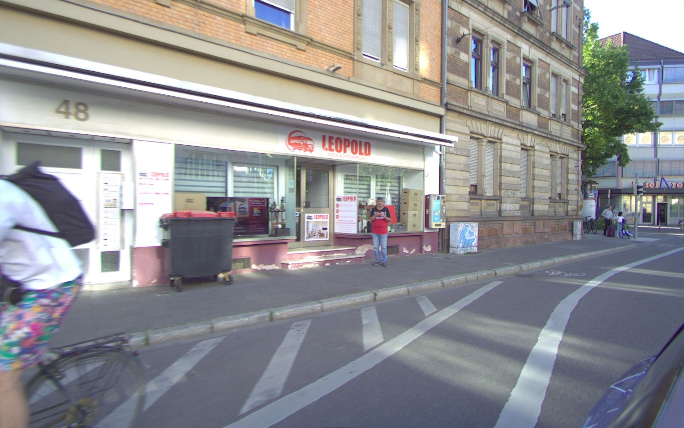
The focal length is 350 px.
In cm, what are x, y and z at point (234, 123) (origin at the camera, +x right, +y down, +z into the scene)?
(-217, -174, 746)

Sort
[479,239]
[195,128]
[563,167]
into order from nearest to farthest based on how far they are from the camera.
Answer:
1. [195,128]
2. [479,239]
3. [563,167]

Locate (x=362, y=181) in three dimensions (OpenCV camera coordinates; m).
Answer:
(0.76, -0.85, 10.87)

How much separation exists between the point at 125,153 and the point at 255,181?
2.89m

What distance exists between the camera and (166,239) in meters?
6.14

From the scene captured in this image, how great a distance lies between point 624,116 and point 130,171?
120 ft

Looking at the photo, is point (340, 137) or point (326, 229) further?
point (326, 229)

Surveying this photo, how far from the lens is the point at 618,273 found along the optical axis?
8.65m

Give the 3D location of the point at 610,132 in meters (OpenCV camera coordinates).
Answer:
(22.04, -6.01, 28.51)

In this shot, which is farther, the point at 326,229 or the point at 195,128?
the point at 326,229

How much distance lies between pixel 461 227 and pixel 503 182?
4709mm

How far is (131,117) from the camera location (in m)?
6.31

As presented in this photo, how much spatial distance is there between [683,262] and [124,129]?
1470 cm

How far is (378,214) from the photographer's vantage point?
9.03m

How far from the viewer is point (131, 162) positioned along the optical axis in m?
6.54

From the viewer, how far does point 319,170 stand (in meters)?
10.7

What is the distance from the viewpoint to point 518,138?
14.5 metres

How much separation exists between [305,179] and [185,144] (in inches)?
126

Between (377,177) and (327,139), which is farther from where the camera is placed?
(377,177)

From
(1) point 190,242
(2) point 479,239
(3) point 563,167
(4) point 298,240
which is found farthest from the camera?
(3) point 563,167

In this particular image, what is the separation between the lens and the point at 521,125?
560 inches

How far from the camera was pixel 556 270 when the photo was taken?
9349mm

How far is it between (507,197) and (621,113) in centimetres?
2349
